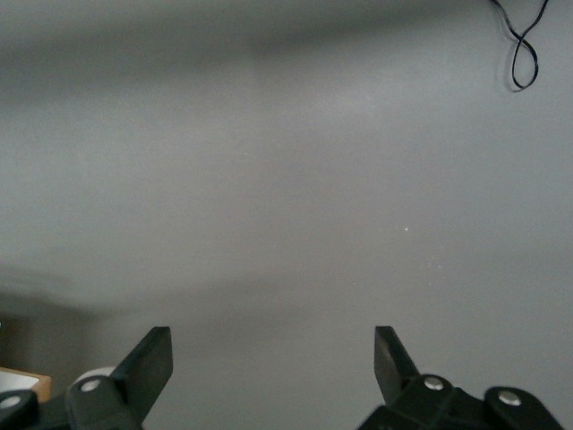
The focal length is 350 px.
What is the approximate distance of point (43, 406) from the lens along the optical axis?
0.104m

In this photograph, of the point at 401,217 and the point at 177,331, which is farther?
the point at 177,331

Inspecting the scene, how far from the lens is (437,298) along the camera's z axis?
591 mm

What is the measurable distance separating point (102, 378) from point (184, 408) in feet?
2.072

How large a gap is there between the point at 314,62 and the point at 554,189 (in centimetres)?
43.5

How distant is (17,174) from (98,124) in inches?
6.74

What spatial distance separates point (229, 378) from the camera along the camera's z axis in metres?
0.631

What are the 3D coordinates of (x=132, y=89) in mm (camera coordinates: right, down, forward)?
(-251, -205, 554)

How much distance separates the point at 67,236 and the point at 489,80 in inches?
29.20

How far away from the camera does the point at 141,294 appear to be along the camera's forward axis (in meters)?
0.612

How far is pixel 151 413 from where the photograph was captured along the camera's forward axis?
649 mm

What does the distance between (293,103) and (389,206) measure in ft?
0.745

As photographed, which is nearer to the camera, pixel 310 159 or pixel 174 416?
pixel 310 159

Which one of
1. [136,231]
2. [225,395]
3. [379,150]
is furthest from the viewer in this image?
[225,395]

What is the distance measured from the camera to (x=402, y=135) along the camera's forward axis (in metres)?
0.549

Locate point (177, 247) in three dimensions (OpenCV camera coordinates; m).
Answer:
(-0.191, 0.054, 0.595)

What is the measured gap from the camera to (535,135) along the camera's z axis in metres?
0.541

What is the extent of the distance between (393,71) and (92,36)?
18.78 inches

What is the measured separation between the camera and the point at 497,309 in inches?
23.25

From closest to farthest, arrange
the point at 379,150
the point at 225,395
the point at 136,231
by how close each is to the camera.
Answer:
the point at 379,150 → the point at 136,231 → the point at 225,395

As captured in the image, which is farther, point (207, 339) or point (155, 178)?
point (207, 339)

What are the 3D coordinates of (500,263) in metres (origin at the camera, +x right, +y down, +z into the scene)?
(0.354, 0.080, 0.577)

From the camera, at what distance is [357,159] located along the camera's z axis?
0.558 meters
